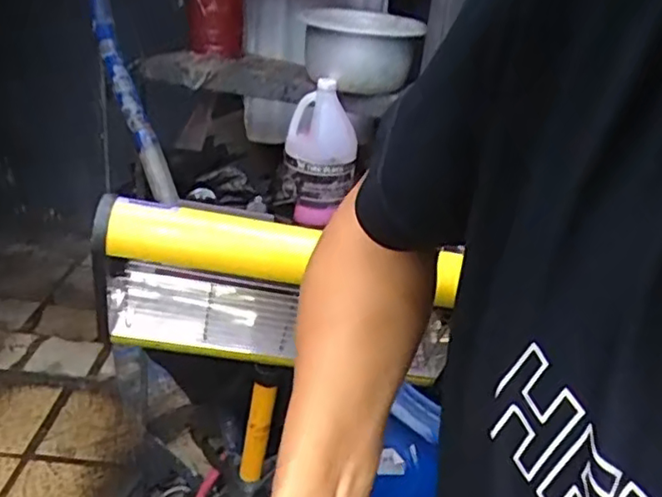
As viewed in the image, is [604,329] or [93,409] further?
[93,409]

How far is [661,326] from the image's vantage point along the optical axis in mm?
187

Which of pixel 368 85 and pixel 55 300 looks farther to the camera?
pixel 55 300

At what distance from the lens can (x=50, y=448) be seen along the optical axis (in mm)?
1747

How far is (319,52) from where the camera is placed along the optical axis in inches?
49.13

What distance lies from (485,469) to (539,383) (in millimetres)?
47

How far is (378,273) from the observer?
39.1 cm

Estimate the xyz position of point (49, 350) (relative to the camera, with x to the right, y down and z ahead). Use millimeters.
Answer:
(-911, 331, 2078)

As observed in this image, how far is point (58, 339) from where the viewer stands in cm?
212.7

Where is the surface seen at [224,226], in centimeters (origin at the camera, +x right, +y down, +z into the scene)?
(-10.4, -2.2, 62.6)

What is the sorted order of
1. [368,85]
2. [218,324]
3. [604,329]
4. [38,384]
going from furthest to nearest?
[38,384] → [368,85] → [218,324] → [604,329]

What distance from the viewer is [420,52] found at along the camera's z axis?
1333mm

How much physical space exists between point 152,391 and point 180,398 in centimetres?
5.5

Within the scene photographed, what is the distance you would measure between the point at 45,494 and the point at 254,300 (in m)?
1.28

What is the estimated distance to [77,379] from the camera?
198.5 cm

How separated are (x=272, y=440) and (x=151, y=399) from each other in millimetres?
402

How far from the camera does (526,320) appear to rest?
0.23m

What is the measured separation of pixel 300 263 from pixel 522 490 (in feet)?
1.40

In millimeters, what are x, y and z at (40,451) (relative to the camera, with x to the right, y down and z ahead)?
(-788, 551, 1742)

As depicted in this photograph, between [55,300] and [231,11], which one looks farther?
[55,300]

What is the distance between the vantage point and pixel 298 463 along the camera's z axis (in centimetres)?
35.2

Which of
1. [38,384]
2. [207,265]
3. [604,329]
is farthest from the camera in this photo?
[38,384]
